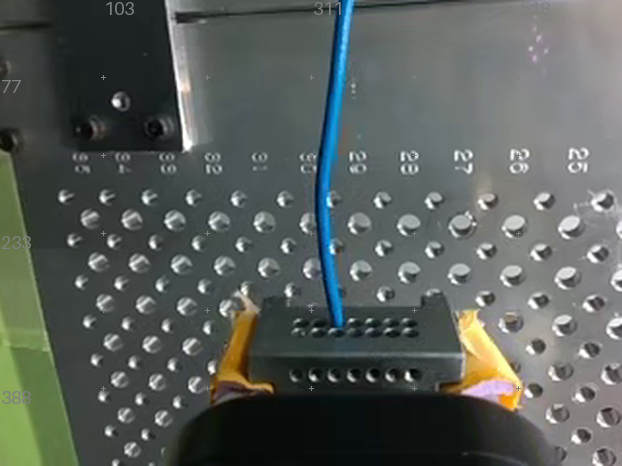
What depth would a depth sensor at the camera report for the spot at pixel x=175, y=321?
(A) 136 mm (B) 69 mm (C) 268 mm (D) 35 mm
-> C
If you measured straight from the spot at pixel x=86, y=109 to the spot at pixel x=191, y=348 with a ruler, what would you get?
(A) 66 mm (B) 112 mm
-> B
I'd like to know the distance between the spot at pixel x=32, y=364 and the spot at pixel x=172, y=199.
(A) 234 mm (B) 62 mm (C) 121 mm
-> C
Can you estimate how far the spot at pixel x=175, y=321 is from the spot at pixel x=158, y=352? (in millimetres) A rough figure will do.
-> 20 mm
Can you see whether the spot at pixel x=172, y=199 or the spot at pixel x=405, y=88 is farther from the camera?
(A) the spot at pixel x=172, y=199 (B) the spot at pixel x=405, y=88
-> A
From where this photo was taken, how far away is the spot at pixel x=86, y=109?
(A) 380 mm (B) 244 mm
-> B
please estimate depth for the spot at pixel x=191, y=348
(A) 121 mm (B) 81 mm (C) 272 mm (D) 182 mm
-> C
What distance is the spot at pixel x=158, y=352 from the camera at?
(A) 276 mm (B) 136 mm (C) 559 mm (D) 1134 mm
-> A
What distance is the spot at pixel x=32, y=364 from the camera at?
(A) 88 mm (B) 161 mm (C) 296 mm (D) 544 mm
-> C
